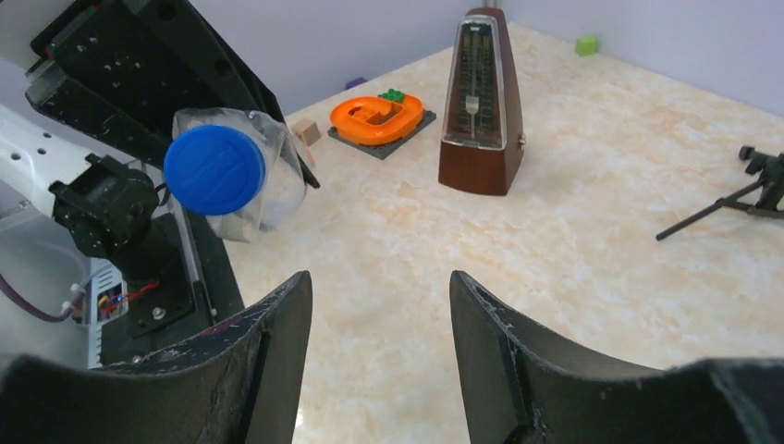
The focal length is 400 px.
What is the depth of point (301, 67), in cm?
75.9
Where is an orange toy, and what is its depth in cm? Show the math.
Position in the image: (373, 120)
Edges: (332, 123), (422, 118)
Size in pixels = sqrt((422 - 332)**2 + (123 - 118)**2) = 90 px
Real size ~ 14.2 cm
Distance = focal length * real size / size in pixels = 400 * 14.2 / 90 = 63.1 cm
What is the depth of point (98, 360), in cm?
42.3
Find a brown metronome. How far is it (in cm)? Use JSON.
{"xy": [483, 139], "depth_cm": 46.6}
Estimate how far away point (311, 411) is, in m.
0.35
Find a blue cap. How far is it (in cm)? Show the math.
Position in the image: (214, 161)
Edges: (164, 170), (265, 170)
Size in pixels = 265 - 164 = 101 px
Real size ~ 3.1 cm
Distance = focal length * real size / size in pixels = 400 * 3.1 / 101 = 12.3 cm
